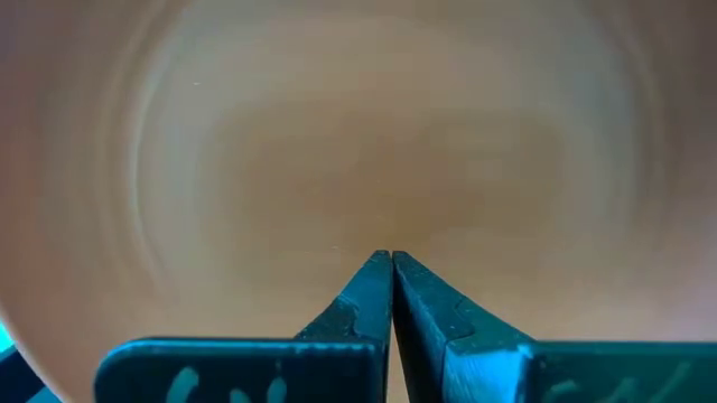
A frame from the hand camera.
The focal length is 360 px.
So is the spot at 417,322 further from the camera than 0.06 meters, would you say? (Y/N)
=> Y.
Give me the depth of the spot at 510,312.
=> 0.127 meters.
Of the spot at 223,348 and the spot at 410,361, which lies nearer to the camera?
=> The spot at 223,348.
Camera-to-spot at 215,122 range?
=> 0.123 meters.
